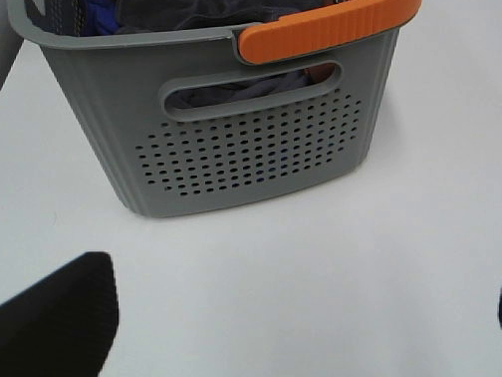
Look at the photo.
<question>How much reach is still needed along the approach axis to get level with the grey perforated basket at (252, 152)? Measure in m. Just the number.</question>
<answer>0.25</answer>
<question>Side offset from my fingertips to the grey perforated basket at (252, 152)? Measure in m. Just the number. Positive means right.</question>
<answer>-0.04</answer>
